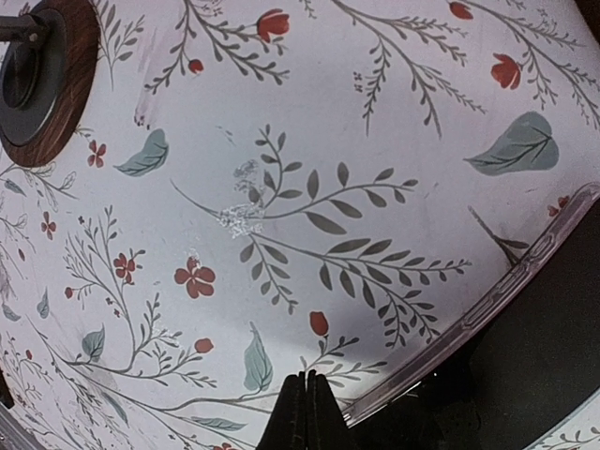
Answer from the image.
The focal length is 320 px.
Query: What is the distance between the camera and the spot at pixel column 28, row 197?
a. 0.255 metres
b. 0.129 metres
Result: b.
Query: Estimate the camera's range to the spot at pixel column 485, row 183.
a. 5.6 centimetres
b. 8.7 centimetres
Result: b.
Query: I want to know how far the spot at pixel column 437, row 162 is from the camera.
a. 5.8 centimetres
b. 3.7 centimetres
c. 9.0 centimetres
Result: c.
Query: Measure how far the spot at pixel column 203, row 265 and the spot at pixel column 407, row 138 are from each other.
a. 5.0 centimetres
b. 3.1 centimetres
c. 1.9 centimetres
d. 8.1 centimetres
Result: d.
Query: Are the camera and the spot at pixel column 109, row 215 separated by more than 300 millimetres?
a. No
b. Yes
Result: a.
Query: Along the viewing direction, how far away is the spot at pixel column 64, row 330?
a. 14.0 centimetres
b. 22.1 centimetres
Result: a.
